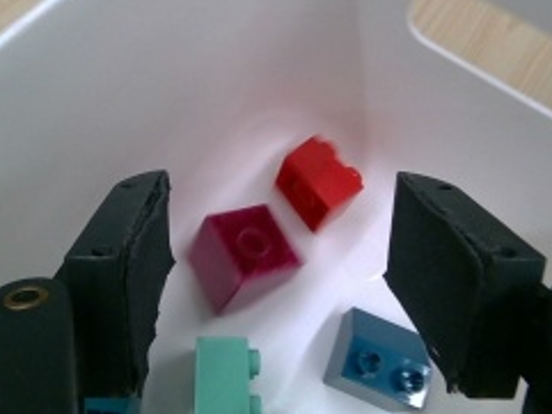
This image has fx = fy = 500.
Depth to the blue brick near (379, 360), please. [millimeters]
~182 millimeters
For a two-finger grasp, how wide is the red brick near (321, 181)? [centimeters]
~3.1 centimeters
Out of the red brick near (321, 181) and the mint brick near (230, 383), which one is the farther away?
the red brick
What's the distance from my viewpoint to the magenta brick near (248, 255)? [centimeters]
~19.1 centimeters
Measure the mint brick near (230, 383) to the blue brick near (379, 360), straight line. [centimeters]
~5.5 centimeters
